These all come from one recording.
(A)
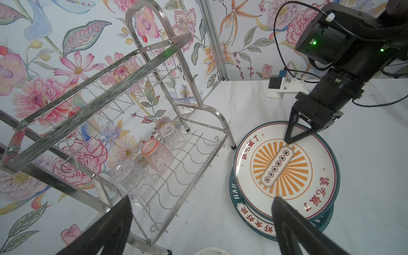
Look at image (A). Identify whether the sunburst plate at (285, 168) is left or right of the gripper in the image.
Right.
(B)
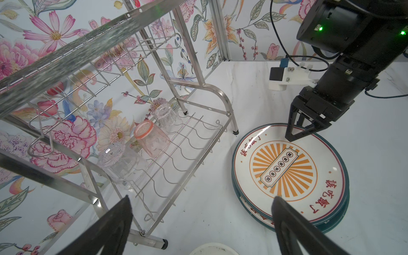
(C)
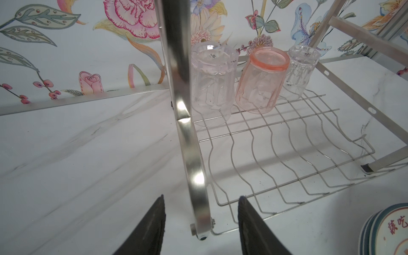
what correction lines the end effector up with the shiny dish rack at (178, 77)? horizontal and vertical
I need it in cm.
1.2 centimeters left, 7.3 centimeters up.
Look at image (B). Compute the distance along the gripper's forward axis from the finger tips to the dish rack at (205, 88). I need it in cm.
30.5 centimeters.
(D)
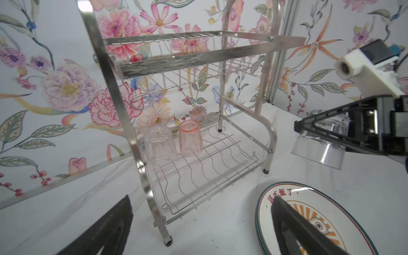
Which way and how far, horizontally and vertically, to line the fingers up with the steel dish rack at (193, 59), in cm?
0.6 centimeters left, 7.6 centimeters up.
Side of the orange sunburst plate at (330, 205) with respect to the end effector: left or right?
Right.
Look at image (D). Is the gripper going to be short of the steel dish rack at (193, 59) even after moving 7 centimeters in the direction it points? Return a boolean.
True
